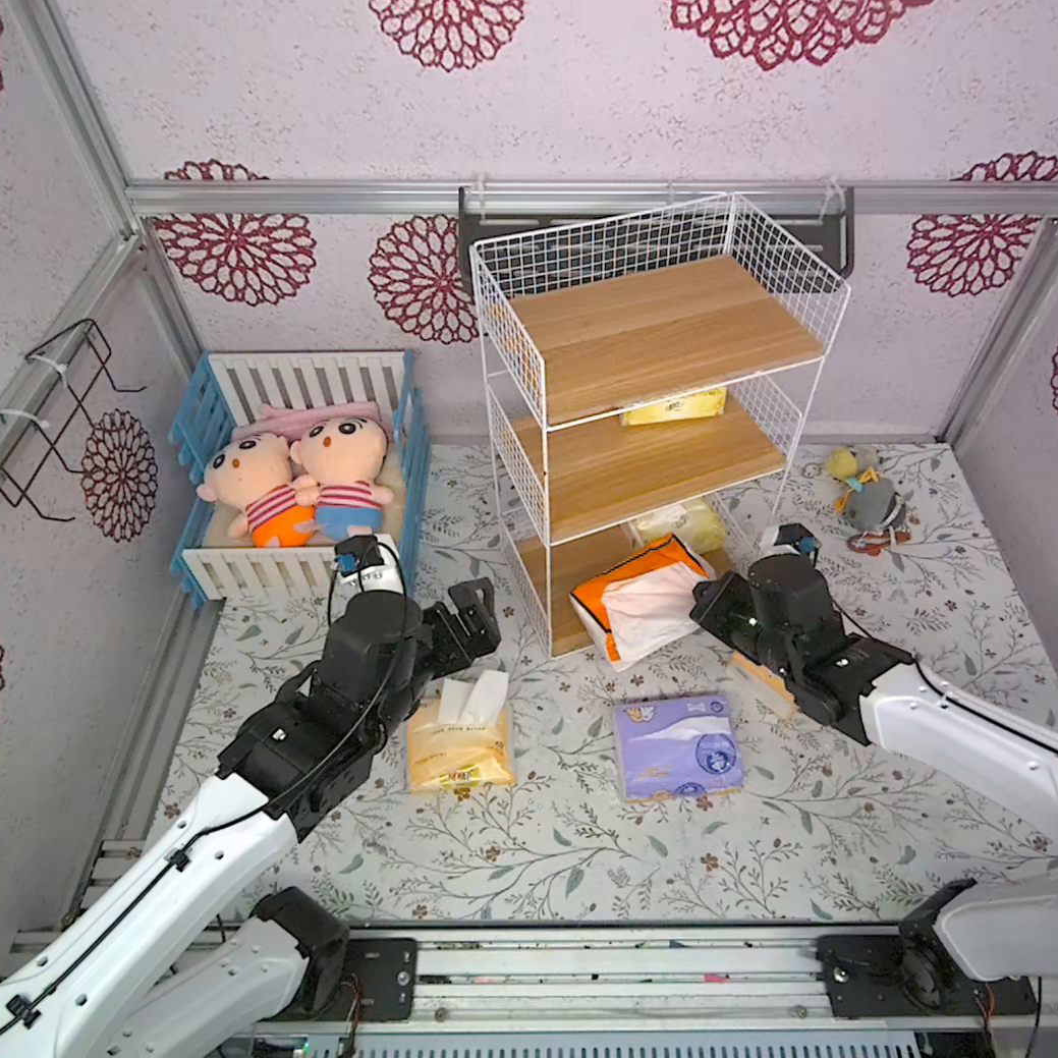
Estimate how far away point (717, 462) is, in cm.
86.7
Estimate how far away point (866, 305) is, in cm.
110.7
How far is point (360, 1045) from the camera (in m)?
0.723
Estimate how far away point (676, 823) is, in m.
0.860
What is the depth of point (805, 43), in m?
0.835
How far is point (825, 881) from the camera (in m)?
0.819
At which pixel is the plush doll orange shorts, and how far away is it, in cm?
(255, 477), 102.0 cm
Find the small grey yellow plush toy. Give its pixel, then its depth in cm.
(870, 503), 108.6 cm
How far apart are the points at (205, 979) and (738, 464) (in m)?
0.690
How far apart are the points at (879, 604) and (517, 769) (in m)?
0.545
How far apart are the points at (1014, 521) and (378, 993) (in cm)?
104.2
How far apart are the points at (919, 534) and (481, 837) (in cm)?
76.0
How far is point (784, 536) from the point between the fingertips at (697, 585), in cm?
12.7
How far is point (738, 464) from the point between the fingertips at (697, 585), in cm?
14.7
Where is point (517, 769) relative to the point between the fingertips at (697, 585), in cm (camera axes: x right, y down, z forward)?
-20.9, 21.8, 0.9
